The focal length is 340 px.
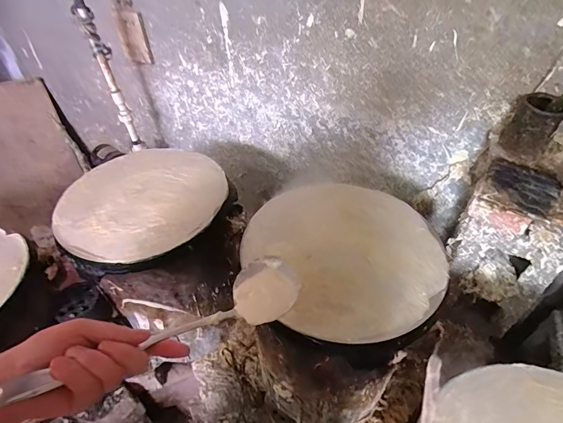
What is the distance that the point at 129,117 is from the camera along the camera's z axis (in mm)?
1157

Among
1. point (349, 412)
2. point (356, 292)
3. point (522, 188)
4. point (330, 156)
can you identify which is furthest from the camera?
point (330, 156)

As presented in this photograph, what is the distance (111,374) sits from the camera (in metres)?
0.312

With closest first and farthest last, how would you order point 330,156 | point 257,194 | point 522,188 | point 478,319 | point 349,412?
point 522,188
point 349,412
point 478,319
point 330,156
point 257,194

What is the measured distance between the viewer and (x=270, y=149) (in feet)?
3.920

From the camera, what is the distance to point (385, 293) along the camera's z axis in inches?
22.99

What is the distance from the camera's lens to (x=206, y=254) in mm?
777

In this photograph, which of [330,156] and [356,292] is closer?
[356,292]

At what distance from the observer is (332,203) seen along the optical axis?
706 mm

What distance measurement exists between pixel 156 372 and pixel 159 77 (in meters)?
0.943

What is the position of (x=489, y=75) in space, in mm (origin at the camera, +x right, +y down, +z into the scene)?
(476, -311, 789)

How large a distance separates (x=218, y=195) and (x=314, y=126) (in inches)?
17.71

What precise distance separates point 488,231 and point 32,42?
173.0 cm

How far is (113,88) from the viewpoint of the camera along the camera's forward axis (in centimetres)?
109.2

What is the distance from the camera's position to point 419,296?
57.6 cm

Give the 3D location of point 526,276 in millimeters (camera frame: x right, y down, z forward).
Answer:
(544, 145, 766)

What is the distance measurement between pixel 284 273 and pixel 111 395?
2.567 feet

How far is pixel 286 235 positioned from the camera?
0.676 metres

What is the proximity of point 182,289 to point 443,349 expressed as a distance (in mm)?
750

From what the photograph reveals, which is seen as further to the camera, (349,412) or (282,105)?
(282,105)

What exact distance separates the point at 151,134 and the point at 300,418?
1.142m

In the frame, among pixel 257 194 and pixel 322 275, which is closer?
pixel 322 275

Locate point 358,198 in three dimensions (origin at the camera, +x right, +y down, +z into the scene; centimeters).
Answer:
(16.2, -2.8, 72.4)
